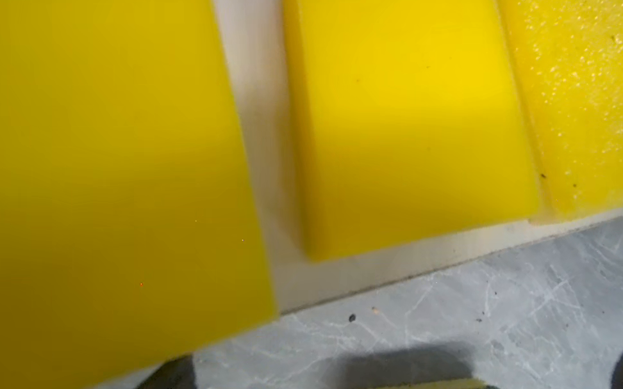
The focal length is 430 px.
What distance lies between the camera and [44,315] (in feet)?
0.314

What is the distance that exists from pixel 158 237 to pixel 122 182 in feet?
0.043

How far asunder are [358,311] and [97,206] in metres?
0.131

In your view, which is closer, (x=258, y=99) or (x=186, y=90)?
(x=186, y=90)

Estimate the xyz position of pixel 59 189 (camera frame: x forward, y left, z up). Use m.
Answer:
(0.099, 0.048, 0.002)

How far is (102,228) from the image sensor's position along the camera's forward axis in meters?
0.099

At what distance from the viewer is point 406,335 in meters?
0.206

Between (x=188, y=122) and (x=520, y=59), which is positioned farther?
(x=520, y=59)

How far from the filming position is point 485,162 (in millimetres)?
124

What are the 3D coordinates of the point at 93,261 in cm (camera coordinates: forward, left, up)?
(9.8, 4.1, -1.1)

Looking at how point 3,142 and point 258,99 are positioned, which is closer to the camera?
point 3,142

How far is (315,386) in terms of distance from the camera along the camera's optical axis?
0.643 ft

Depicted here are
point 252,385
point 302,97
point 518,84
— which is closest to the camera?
point 302,97

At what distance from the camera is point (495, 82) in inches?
5.09

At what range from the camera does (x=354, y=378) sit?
0.199 meters

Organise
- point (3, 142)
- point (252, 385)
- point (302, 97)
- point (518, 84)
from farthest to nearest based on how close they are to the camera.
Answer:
point (252, 385)
point (518, 84)
point (302, 97)
point (3, 142)

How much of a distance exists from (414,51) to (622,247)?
210 millimetres

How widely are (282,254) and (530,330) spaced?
0.157 meters

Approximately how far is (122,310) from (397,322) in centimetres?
13.7

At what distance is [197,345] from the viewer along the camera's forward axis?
0.100 meters

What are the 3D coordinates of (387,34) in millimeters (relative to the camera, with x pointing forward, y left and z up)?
(123, -23, 45)

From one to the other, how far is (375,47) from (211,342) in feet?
0.265

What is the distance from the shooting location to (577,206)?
13.6cm
